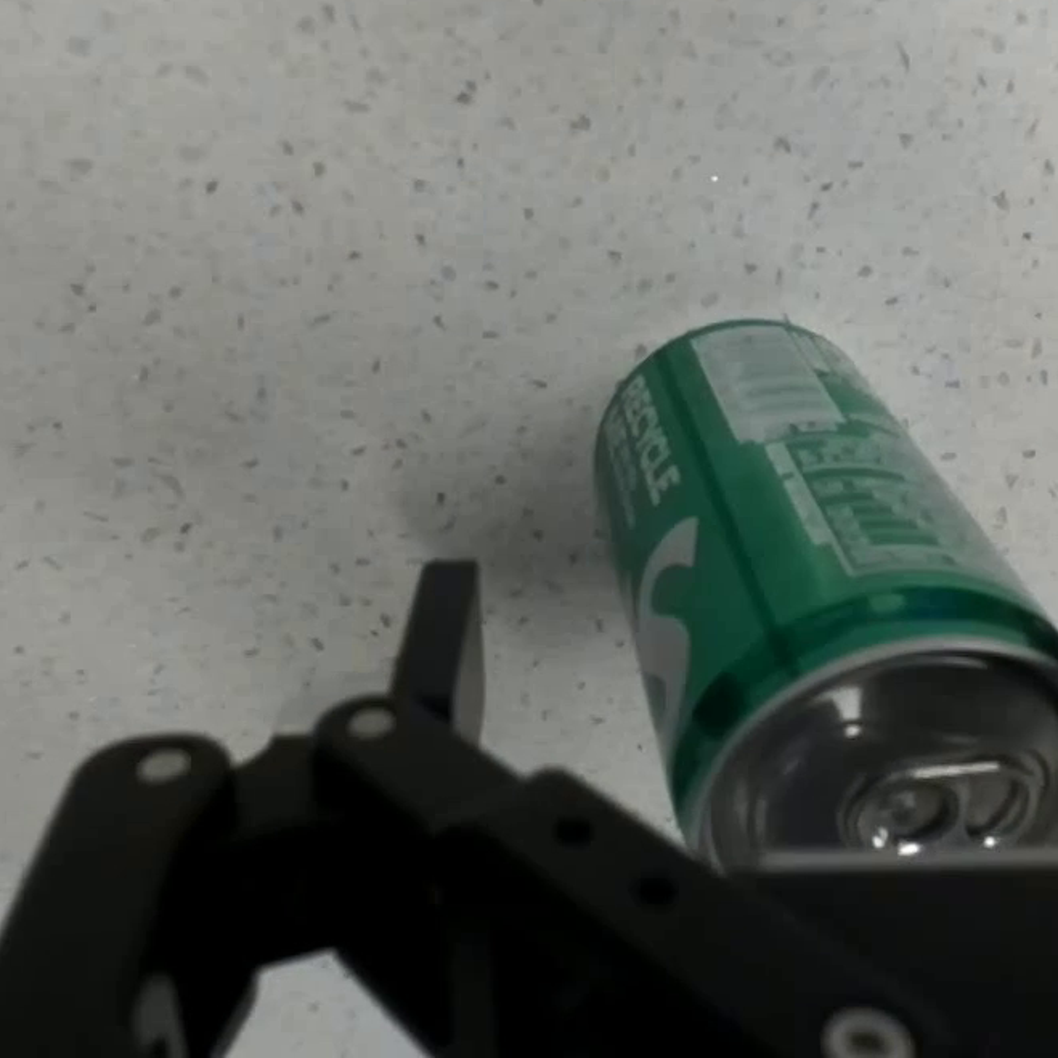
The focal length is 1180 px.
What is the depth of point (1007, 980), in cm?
8.5
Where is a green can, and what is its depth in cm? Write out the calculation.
Position in the image: (829, 594)
Opposite edges: (636, 648), (1003, 558)
Size in pixels = √((1003 - 636)² + (648 - 558)²) = 378 px
Actual size ≈ 5.3 cm
Distance = focal length · actual size / size in pixels = 1180 · 5.3 / 378 = 16.5 cm
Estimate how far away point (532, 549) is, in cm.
24.8
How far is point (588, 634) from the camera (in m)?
0.260
